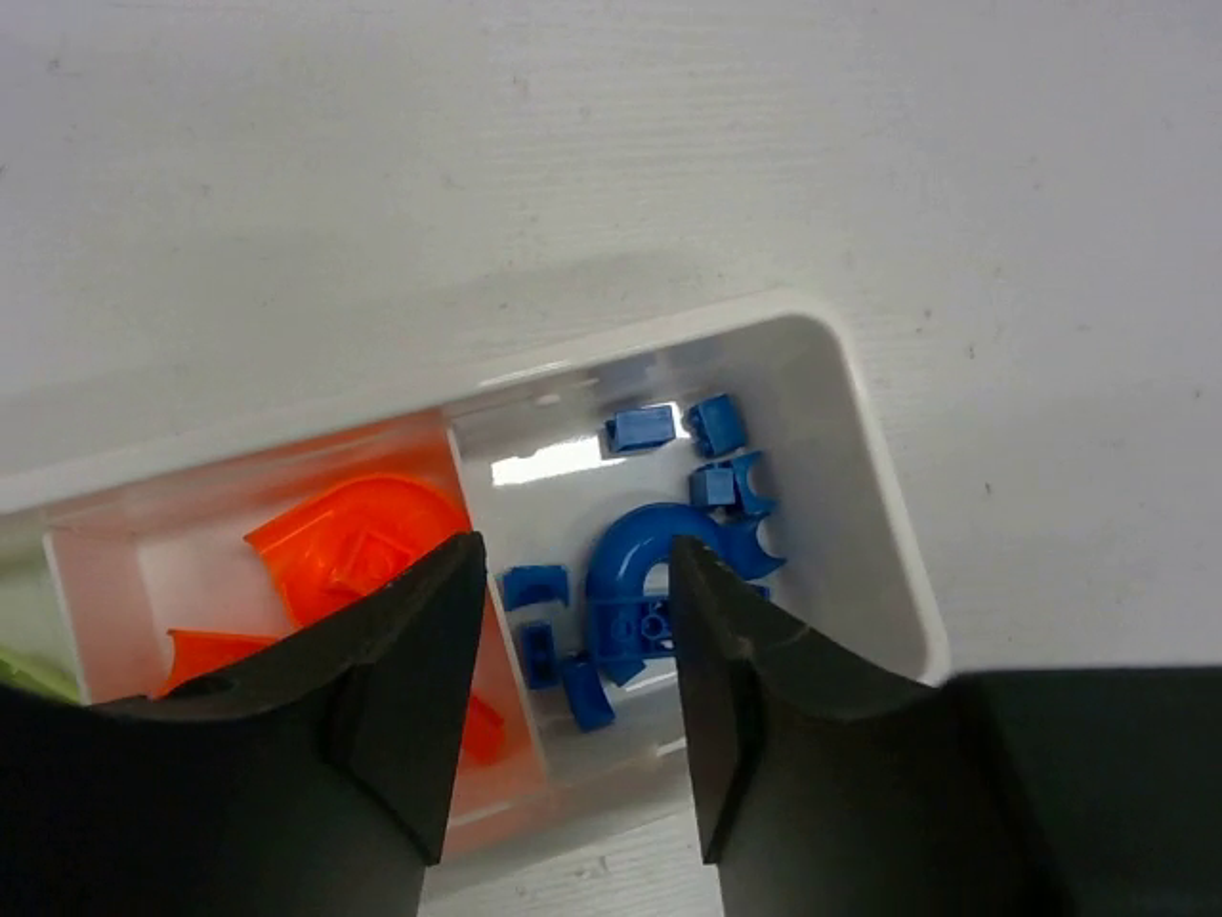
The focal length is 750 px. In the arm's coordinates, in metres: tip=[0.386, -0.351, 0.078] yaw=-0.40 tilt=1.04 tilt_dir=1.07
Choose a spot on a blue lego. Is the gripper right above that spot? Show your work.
Blue lego: pixel (715, 419)
Spot straight below the gripper: (558, 559)
Error right in the picture ≈ 0.043 m
Error up in the picture ≈ 0.039 m
Picture right, in the arm's axes = (cos(yaw), sin(yaw)) = (cos(-0.40), sin(-0.40)) = (0.921, -0.389)
Picture up, in the arm's axes = (-sin(yaw), cos(yaw)) = (0.389, 0.921)
Move = error right · picture right + error up · picture up = 0.043 · (0.921, -0.389) + 0.039 · (0.389, 0.921) = (0.055, 0.019) m
Target = tip + move = (0.386, -0.351) + (0.055, 0.019) = (0.441, -0.332) m
Length of the move = √(0.055² + 0.019²) = 0.058 m
Lined up (within 0.02 m)? 0.058 ≥ 0.02, so no
